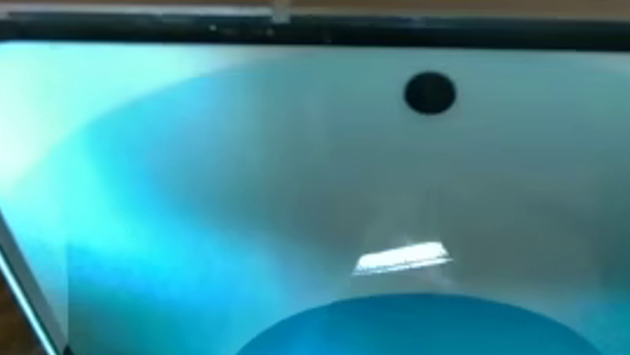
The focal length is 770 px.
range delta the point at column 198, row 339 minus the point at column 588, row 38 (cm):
2.2
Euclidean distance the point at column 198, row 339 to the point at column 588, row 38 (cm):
4.3
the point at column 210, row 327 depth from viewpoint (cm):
6.9
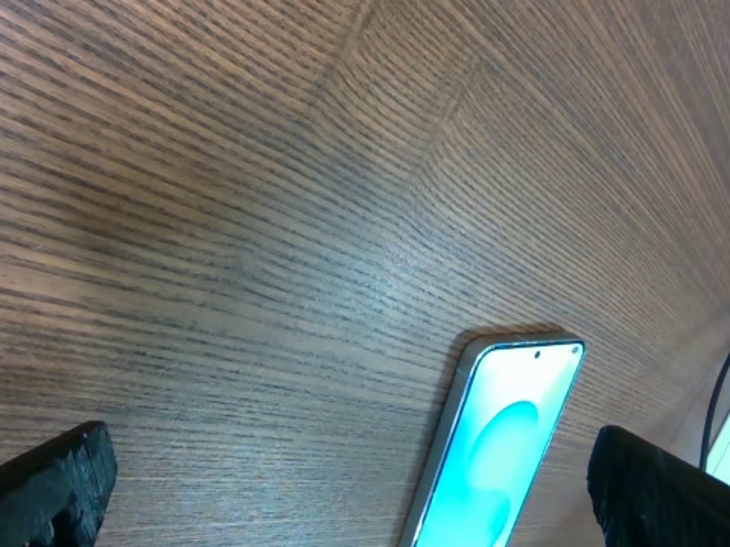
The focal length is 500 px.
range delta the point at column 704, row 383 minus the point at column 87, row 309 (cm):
26.1
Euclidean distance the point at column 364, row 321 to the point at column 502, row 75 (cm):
8.1
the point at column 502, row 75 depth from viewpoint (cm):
14.1
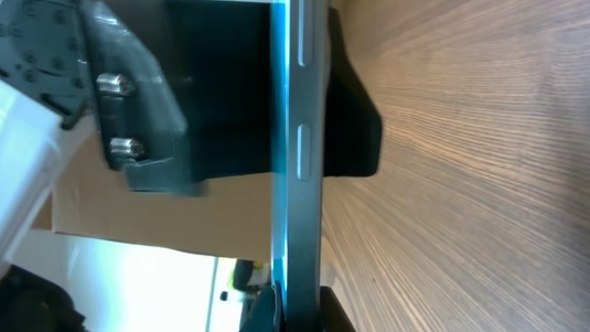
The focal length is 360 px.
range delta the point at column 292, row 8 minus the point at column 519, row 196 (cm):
-15.2
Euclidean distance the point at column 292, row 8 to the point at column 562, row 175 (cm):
19.8
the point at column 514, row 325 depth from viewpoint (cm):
21.1
